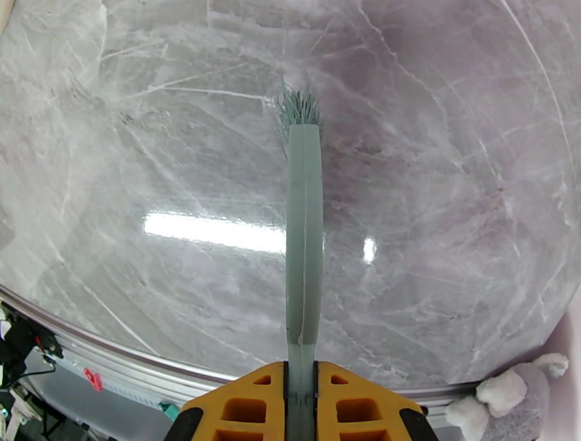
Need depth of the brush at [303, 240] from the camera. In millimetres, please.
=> 78 millimetres.
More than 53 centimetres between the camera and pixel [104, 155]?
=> No.
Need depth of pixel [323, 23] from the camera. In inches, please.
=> 6.6 inches.
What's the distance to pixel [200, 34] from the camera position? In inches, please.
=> 6.8 inches.
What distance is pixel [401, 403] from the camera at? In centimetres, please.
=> 6.4 centimetres.
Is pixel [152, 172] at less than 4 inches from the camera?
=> No.
